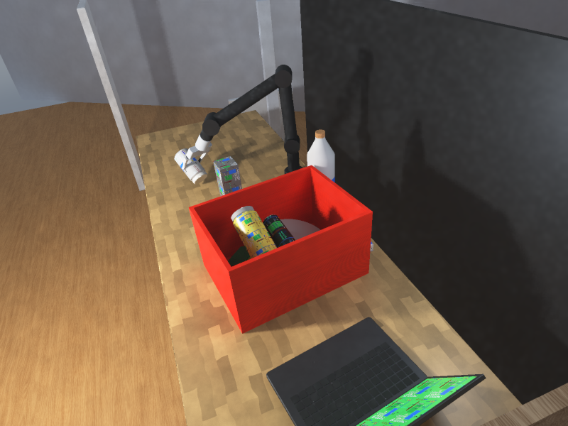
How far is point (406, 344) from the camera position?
955 mm

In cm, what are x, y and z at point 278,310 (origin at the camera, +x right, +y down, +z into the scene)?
(-1.4, 25.5, 104.2)

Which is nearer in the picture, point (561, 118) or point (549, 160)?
point (561, 118)

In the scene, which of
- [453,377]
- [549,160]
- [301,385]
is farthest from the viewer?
[549,160]

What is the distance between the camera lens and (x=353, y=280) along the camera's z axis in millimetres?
1135

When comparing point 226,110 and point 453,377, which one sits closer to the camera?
point 453,377

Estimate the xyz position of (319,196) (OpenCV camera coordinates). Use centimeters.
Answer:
(11.2, -5.2, 124.4)

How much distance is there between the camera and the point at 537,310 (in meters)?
1.110

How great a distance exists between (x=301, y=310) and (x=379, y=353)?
0.761 ft

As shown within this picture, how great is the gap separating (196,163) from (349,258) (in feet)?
2.594

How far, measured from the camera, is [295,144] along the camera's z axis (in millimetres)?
1501

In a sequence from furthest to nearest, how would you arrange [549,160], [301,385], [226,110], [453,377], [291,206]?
[226,110] → [291,206] → [549,160] → [301,385] → [453,377]

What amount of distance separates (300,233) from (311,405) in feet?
1.673

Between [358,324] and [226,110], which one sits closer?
[358,324]

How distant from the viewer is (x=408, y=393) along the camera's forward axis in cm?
82.3

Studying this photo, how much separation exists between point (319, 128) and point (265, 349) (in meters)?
1.519

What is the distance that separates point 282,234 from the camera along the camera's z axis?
109.4 centimetres

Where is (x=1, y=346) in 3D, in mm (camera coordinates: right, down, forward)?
(-1387, 658, 1963)

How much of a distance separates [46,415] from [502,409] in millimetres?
1718

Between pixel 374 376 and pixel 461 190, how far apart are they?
68.6 cm

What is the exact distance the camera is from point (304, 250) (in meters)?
0.975

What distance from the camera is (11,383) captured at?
5.891 feet

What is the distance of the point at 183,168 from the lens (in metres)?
1.562
